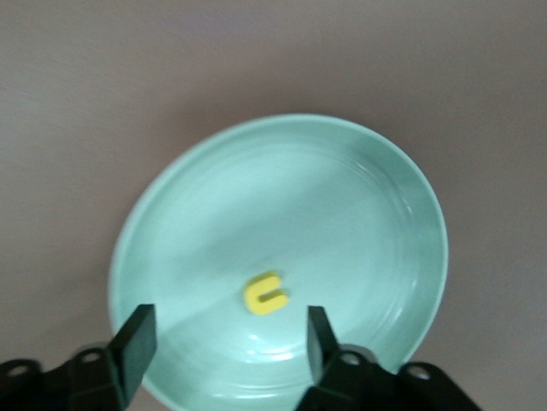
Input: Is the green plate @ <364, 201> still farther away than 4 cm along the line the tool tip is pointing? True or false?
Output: True.
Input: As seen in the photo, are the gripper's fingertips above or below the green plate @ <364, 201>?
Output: Below.
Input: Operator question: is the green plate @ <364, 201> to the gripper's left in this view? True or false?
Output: False.
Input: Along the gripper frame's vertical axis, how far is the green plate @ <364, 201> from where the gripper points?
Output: 4.7 cm up.
